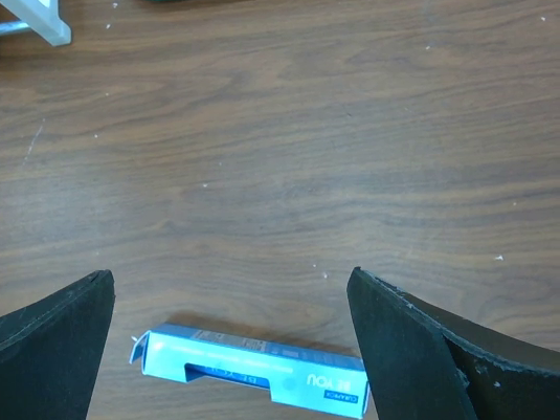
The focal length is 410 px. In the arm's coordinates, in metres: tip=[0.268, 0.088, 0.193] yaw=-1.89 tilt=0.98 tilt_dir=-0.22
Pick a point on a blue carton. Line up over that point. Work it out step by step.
Blue carton: pixel (310, 379)
Going straight down, the gripper lands at: (266, 274)
Error right in the picture ≈ 0.033 m
Error up in the picture ≈ -0.071 m
Picture right, in the arm's axes = (cos(yaw), sin(yaw)) = (cos(-1.89), sin(-1.89)) = (-0.314, -0.949)
Picture up, in the arm's axes = (-sin(yaw), cos(yaw)) = (0.949, -0.314)
Move = error right × picture right + error up × picture up = 0.033 × (-0.314, -0.949) + (-0.071) × (0.949, -0.314) = (-0.078, -0.009) m
New position = tip + move = (0.268, 0.088) + (-0.078, -0.009) = (0.190, 0.079) m
Length of the move = √((-0.078)² + (-0.009)²) = 0.079 m
Lined up before the move (within 0.02 m)? 0.079 ≥ 0.02, so no
